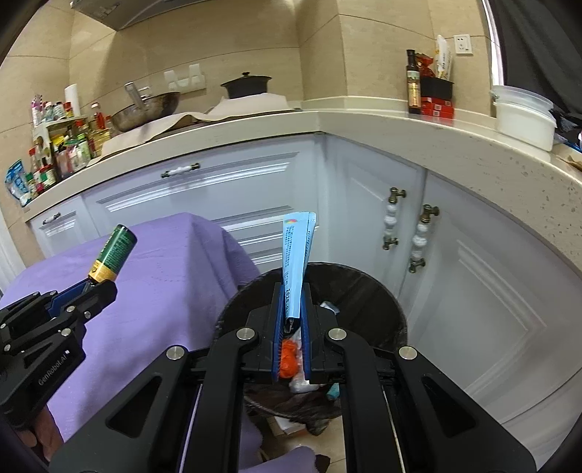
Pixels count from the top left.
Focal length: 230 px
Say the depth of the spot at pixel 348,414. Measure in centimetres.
approx. 4.5 centimetres
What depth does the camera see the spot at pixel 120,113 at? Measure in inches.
approx. 22.2 inches
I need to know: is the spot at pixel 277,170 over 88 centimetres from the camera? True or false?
false
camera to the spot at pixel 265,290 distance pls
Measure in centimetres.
approx. 39.6 centimetres
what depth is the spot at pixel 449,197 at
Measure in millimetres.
approx. 242 millimetres
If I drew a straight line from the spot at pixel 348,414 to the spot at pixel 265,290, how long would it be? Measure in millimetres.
approx. 360 millimetres
